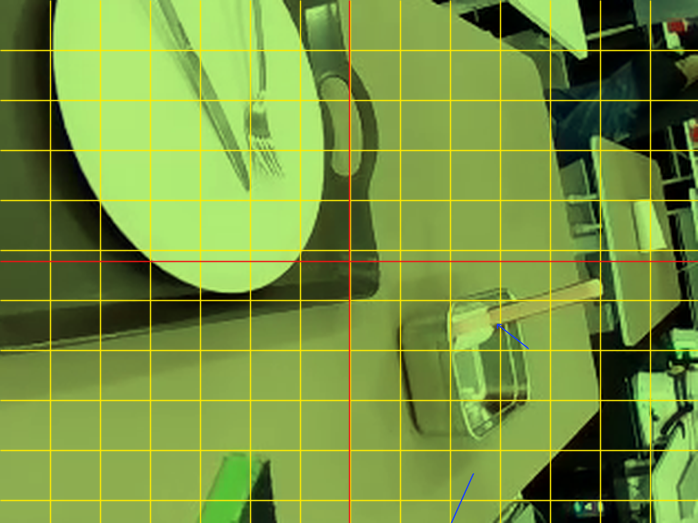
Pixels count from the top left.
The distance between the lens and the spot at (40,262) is forty centimetres.
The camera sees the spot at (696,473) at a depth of two hundred fifty centimetres.
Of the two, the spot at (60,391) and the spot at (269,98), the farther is the spot at (269,98).
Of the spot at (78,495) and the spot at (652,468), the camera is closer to the spot at (78,495).
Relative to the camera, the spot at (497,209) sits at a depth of ninety-nine centimetres.
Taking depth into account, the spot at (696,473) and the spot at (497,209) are one hundred ninety-seven centimetres apart.
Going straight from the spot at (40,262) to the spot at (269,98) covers twenty-three centimetres.
